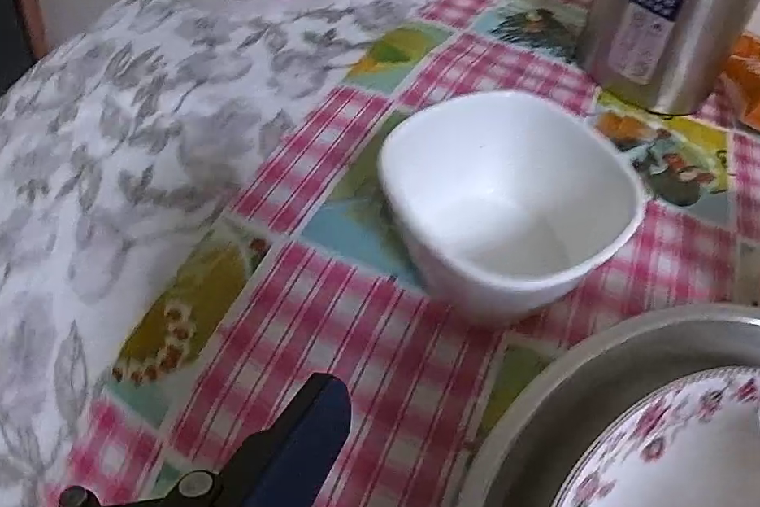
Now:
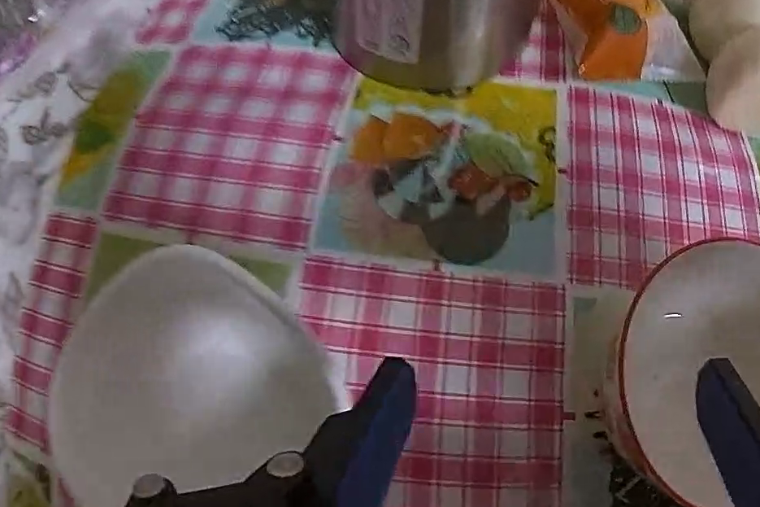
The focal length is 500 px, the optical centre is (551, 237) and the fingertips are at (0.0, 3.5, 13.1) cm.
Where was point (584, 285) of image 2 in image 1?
[747, 237]
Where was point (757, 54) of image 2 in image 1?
out of view
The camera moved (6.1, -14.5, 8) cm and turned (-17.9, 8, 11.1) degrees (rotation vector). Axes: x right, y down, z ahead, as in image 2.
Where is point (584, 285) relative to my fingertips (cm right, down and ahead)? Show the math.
Same point in image 1: (747, 237)
Lens distortion: small
Corrected for the turn = (747, 237) rotated by (17.9, -8, -11.1) degrees = (660, 47)
Shift in y = 47 - 285 = -238 px
Pixels from centre = 47 - 237 = -190 px
Depth = (focal length · move down - pixels from centre · move ahead) / shift = (500 · (-14.5) - (-190) · 8) / (-238) = (-7250 - (-1520)) / (-238) = -5730 / (-238) = 24.1 cm
Right of the camera = (x - centre x) · depth / focal length = (584 - 551) · 24.1 / 500 = 1.6 cm
Down from the camera = (y - centre y) · depth / focal length = (285 - 237) · 24.1 / 500 = 2.3 cm
From the fingertips = (right, down, depth) - fingertips = (1.6, 2.3, 24.1) - (0.0, 3.5, 13.1) = (1.6, -1.2, 11.0) cm
Between the fingers? no
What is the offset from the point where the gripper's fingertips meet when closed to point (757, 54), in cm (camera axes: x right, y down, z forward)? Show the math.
Same point in image 1: out of view, so can't triangulate
Depth by eye ≈ 25.8 cm
Right of the camera ≈ 11.9 cm
Down from the camera ≈ -10.6 cm
From the fingertips = (right, down, depth) - fingertips = (11.9, -10.6, 25.8) - (0.0, 3.5, 13.1) = (11.9, -14.1, 12.7) cm
Between the fingers? no
